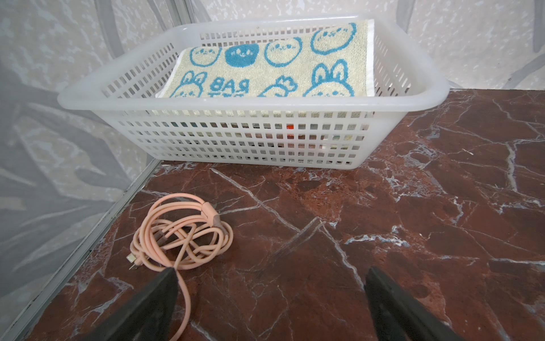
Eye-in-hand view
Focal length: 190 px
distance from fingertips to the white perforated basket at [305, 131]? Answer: Around 11.7 centimeters.
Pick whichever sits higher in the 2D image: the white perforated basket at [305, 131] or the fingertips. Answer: The white perforated basket at [305, 131].
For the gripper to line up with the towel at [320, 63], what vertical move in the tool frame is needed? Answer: Up by 9.1 centimeters.
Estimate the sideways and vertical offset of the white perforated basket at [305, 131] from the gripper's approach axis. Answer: Right by 3.3 centimeters, up by 3.9 centimeters.
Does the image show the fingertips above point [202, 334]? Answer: Yes.
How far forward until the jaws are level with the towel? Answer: Around 17.8 centimeters.
